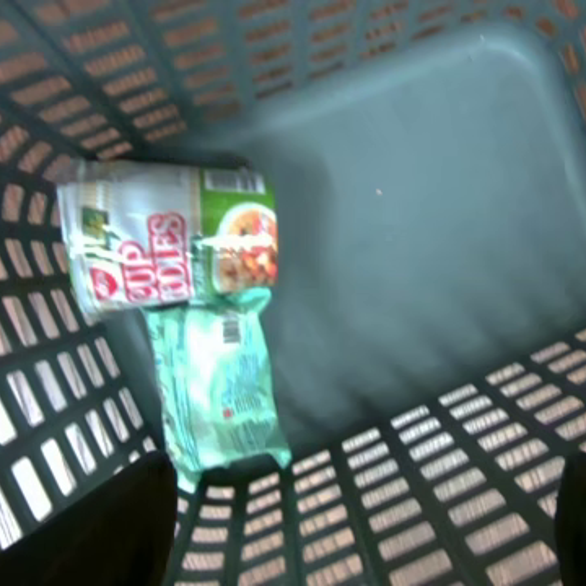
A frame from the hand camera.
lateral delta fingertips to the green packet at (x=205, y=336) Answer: Left: 9.5 cm
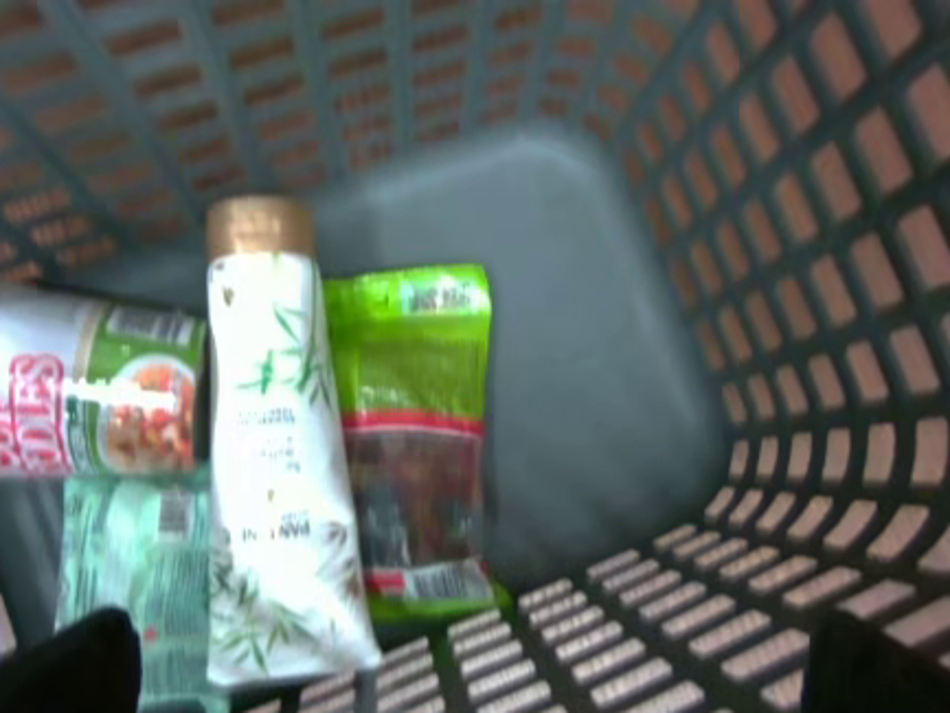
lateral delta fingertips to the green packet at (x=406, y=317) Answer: Left: 2.7 cm
